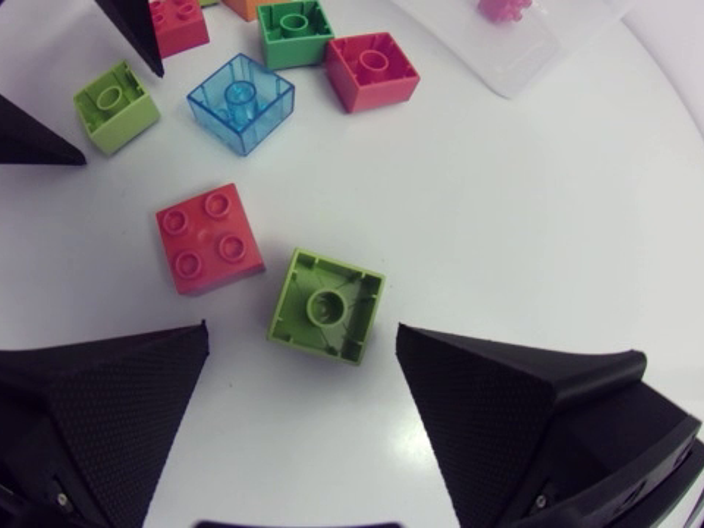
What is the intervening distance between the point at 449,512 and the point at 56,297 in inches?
8.25

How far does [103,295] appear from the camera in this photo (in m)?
0.111

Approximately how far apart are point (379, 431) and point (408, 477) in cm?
2.9

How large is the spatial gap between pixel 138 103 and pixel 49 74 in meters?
0.113

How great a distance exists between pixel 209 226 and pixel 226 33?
11.9cm

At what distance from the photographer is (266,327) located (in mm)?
123

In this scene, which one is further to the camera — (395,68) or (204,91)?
(395,68)

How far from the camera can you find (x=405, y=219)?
0.140 meters

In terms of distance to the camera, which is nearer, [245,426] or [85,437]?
[85,437]

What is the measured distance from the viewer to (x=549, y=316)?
0.486ft

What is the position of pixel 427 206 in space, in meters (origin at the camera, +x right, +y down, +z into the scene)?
(0.034, -0.025, 0.143)

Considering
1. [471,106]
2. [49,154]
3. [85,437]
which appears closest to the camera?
[85,437]

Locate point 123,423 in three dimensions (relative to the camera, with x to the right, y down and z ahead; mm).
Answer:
(-46, 34, 52)

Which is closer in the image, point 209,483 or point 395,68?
point 209,483

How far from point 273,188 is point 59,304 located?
0.112 metres

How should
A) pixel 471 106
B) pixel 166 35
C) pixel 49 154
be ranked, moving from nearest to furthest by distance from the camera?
pixel 49 154 → pixel 166 35 → pixel 471 106

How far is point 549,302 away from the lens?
149 millimetres

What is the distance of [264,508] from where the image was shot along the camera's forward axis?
110 millimetres

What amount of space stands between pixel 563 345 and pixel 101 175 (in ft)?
0.800

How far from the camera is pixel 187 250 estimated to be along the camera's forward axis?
102 millimetres

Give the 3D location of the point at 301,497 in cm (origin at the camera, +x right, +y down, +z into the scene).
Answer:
(-1.7, 9.8, 11.4)

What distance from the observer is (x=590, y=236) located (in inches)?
6.42

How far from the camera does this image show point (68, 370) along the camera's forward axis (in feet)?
0.126
